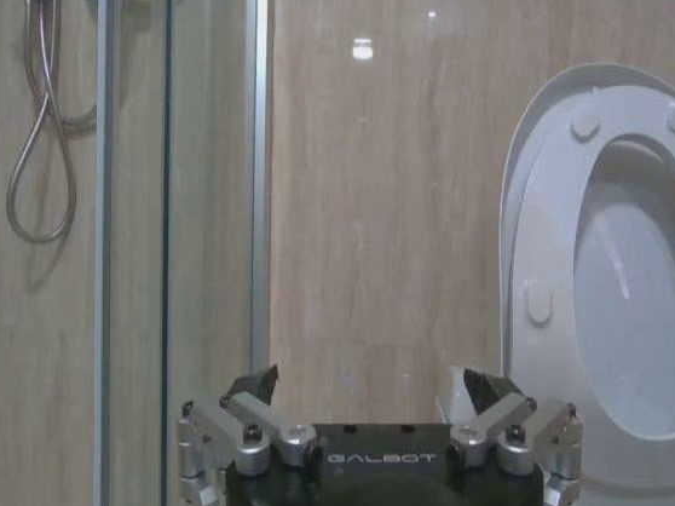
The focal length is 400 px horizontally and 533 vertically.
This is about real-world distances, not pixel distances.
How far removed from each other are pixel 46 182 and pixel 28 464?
0.43 m

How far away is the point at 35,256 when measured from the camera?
82.1 centimetres

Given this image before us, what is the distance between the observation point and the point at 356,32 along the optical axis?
798 mm

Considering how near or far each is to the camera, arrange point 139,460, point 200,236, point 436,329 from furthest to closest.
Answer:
point 436,329
point 200,236
point 139,460

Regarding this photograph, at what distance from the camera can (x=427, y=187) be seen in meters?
0.76

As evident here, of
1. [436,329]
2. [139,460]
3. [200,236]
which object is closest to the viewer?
[139,460]

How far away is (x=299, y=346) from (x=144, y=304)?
38.5 cm

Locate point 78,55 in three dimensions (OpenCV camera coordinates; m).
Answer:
(-0.548, -0.313, 0.840)

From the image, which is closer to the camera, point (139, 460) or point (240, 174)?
point (139, 460)

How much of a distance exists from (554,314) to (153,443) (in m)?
0.47

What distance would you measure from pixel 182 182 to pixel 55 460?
623 millimetres

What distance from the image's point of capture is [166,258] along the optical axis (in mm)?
429

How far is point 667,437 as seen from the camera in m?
0.43

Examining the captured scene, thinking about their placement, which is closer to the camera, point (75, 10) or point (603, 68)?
point (603, 68)

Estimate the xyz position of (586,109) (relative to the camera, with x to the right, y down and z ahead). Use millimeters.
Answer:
(342, -148, 516)

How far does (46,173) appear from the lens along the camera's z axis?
83.2 cm

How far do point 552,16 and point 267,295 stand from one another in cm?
71.5

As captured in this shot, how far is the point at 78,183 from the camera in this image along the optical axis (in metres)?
0.83

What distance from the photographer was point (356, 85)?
79.1cm

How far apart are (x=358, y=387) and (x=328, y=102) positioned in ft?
1.41

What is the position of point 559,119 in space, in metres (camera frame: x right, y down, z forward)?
(0.318, -0.144, 0.541)

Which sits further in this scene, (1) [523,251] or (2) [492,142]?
(2) [492,142]

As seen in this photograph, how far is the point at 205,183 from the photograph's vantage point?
555mm
